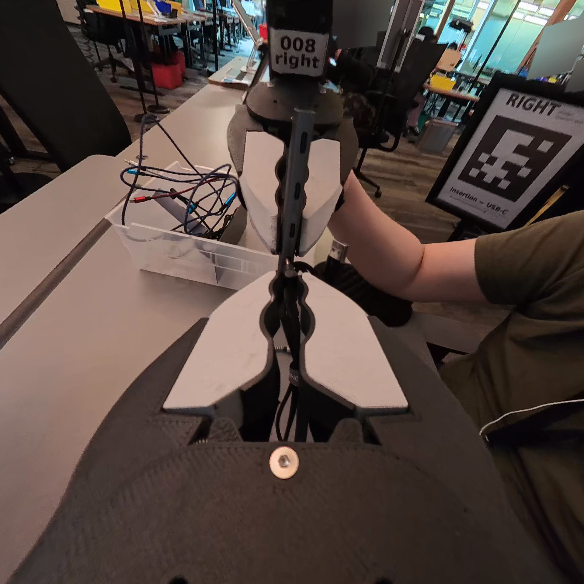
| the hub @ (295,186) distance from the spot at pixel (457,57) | 5661 millimetres. |
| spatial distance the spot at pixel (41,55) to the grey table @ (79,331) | 863 millimetres. |
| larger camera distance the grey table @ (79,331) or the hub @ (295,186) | The grey table. |
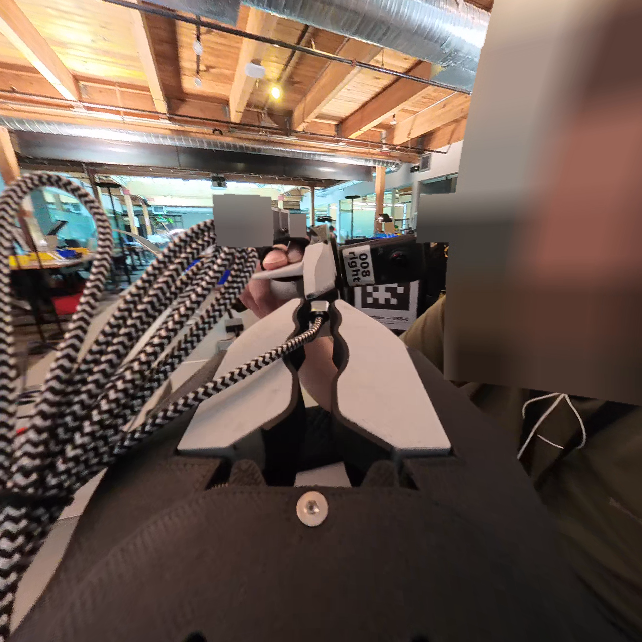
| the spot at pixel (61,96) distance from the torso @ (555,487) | 7050 millimetres. |
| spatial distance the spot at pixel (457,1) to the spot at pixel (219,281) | 3547 millimetres. |
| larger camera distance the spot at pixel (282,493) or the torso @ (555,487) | The torso @ (555,487). |
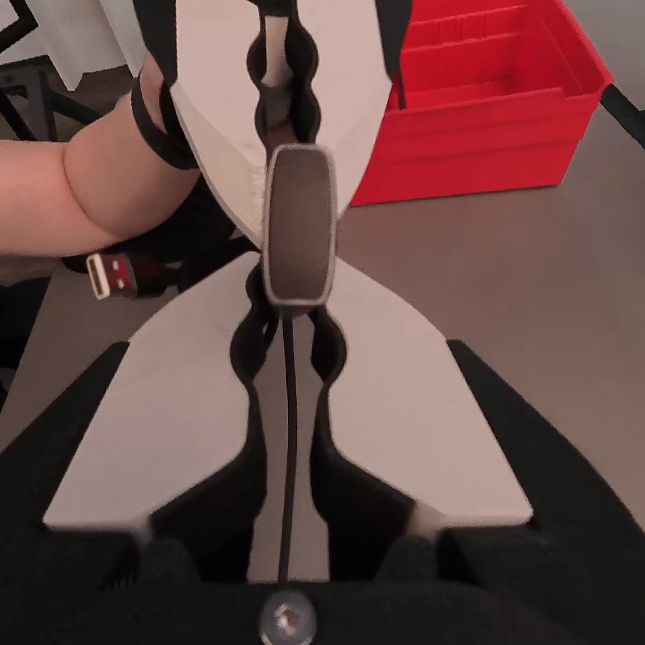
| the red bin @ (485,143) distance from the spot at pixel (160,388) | 380 millimetres. |
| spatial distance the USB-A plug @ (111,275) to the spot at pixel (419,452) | 400 millimetres. |
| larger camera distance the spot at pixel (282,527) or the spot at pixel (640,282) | The spot at pixel (640,282). |
